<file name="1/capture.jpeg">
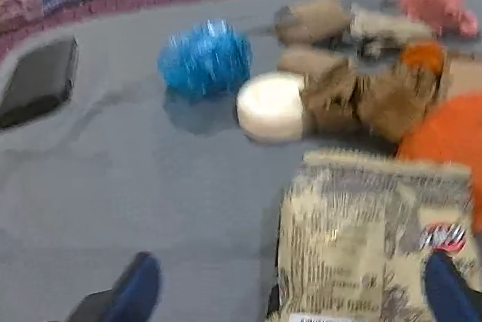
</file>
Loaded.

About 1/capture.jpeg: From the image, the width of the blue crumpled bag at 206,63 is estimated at 75 millimeters.
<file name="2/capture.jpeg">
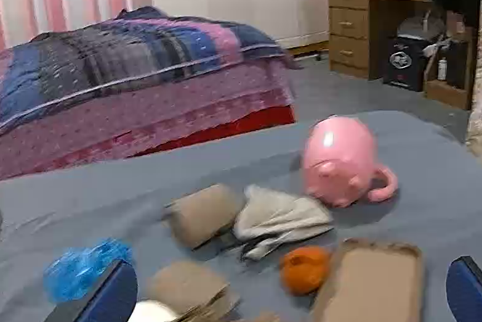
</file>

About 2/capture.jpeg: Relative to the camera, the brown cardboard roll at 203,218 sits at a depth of 338 millimeters.
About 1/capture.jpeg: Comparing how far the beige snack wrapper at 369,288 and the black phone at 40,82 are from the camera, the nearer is the beige snack wrapper.
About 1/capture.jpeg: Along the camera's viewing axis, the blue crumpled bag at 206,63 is 268 millimeters out.
